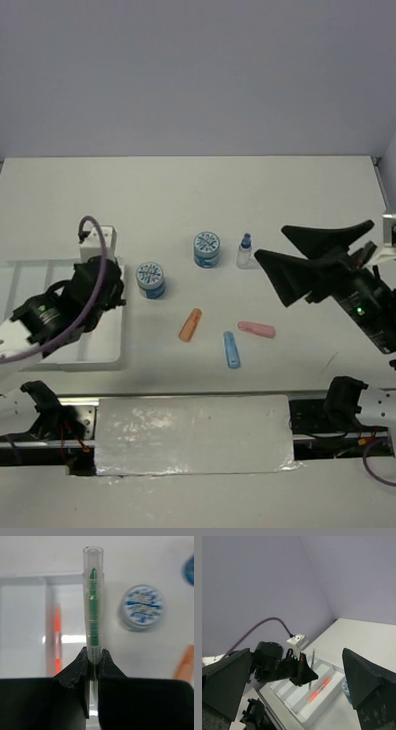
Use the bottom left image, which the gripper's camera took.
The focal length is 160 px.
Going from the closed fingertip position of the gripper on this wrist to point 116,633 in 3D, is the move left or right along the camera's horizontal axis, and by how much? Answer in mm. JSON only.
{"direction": "right", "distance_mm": 36}

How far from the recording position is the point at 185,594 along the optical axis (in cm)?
30.5

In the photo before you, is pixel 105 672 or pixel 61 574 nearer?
pixel 105 672

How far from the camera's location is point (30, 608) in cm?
29.7

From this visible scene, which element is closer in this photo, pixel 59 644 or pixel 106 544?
pixel 59 644

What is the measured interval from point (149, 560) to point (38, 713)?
0.344 meters

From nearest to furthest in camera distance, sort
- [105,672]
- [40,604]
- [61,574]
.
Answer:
[105,672] < [61,574] < [40,604]

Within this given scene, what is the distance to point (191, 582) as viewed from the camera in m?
0.296

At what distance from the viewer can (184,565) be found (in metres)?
0.308

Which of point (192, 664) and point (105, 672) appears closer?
point (105, 672)

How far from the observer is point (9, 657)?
288 millimetres

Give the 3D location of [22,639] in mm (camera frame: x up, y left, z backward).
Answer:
(-12, 135, -291)

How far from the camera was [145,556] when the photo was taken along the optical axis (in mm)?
313

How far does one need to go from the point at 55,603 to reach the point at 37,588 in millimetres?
44

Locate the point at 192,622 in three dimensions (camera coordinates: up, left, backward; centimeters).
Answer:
(2.1, -18.6, -29.9)

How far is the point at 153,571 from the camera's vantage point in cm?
31.0

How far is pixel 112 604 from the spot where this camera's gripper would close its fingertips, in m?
0.172

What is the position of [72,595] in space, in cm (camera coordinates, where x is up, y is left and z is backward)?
(6.9, 4.6, -30.1)

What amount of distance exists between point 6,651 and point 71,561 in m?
0.207

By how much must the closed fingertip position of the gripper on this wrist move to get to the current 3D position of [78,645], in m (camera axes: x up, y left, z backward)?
(-0.004, 0.032, -0.141)

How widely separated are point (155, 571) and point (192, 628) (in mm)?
133

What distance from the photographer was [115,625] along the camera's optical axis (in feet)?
0.979

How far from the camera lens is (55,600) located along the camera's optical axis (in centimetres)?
29.9

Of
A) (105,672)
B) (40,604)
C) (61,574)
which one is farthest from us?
(40,604)

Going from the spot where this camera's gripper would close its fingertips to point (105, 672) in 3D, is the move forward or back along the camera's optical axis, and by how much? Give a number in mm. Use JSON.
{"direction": "back", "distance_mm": 63}

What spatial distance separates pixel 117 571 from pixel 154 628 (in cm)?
13.3

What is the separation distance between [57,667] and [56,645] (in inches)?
1.53
